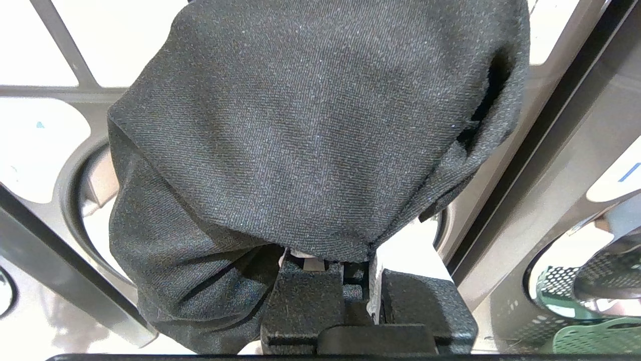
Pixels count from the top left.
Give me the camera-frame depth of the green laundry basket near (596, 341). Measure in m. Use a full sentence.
The green laundry basket near (596, 341) lies at roughly 0.724 metres from the camera.
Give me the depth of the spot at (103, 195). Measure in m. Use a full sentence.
The spot at (103, 195) lies at roughly 0.389 metres from the camera.
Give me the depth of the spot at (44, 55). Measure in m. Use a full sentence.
The spot at (44, 55) lies at roughly 0.253 metres from the camera.
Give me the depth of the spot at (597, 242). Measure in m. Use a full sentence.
The spot at (597, 242) lies at roughly 0.471 metres from the camera.
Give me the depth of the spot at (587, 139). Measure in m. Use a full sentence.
The spot at (587, 139) lies at roughly 0.355 metres from the camera.
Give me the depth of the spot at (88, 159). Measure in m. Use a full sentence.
The spot at (88, 159) lies at roughly 0.343 metres from the camera.
